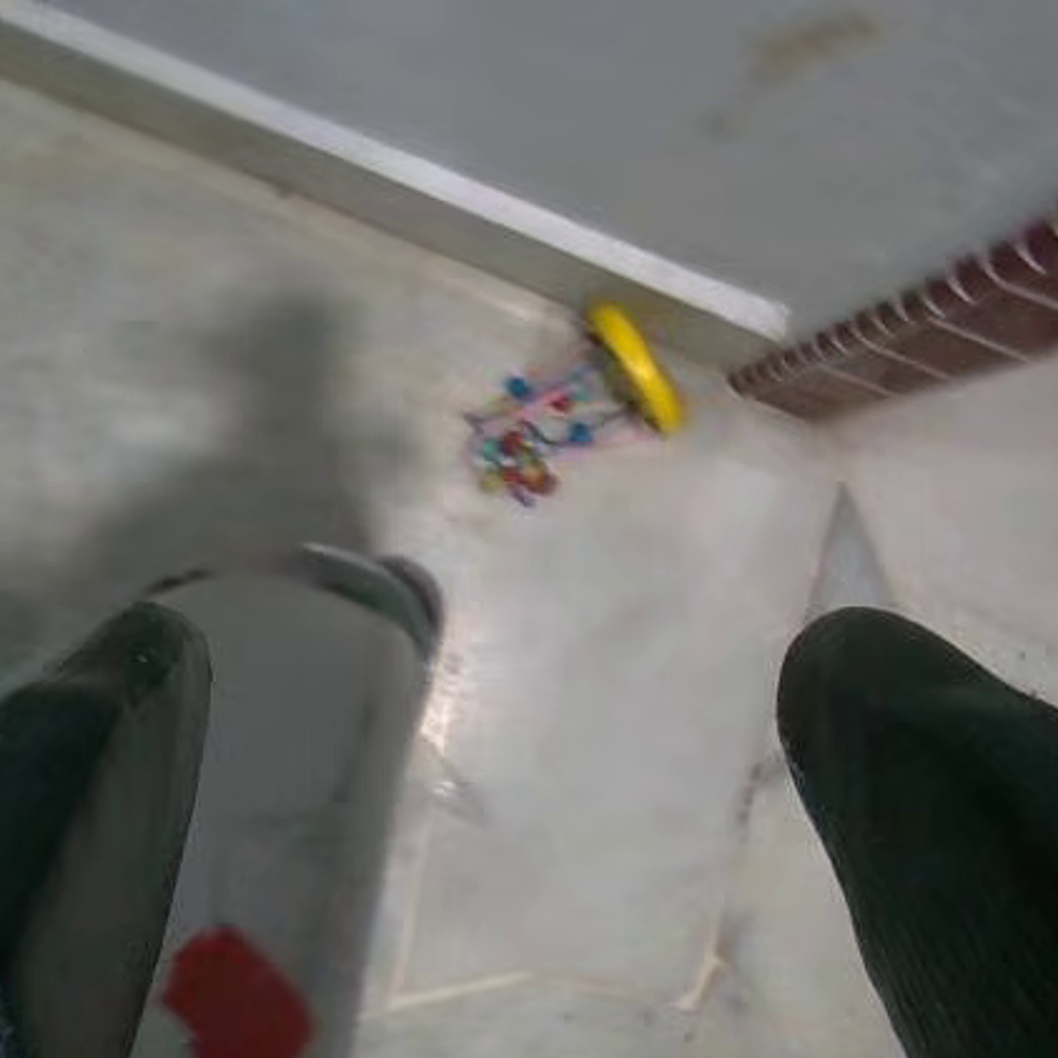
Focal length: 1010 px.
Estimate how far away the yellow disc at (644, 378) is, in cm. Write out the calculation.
Physical size ~ 8.3 cm
Edges: (596, 304), (676, 428)
Size in the image = sqrt((676 - 596)**2 + (428 - 304)**2) = 148 px
Depth = focal length * physical size / size in the image = 1010 * 8.3 / 148 = 56.6 cm
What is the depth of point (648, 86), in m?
0.382
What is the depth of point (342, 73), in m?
0.465
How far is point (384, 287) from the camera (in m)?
0.621
